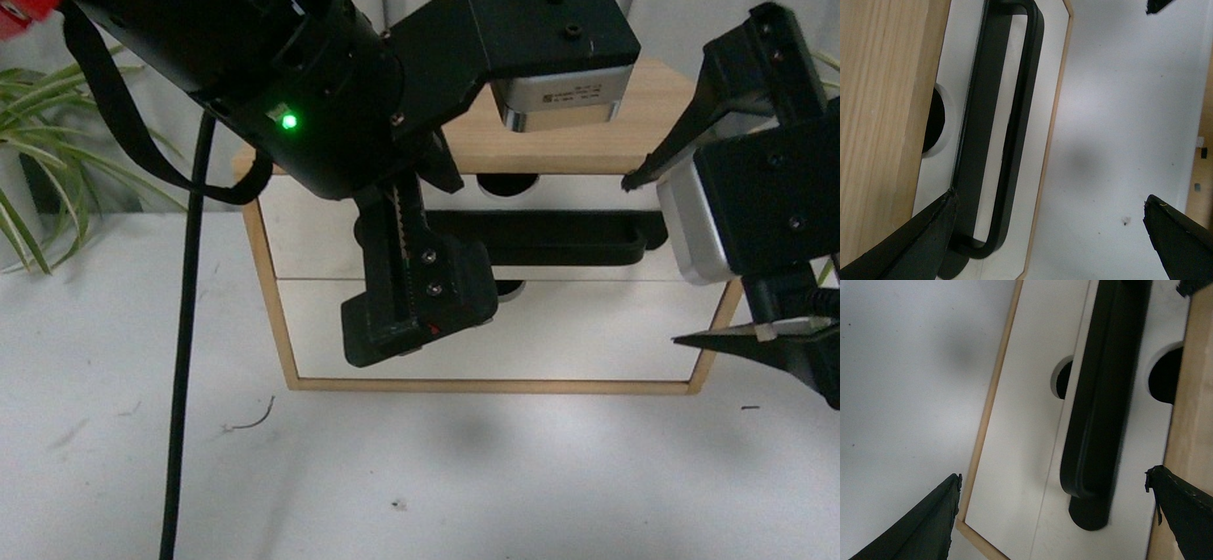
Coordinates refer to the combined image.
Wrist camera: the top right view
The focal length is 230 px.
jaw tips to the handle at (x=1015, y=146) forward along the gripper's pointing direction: 4.9 centimeters
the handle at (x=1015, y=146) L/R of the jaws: Left
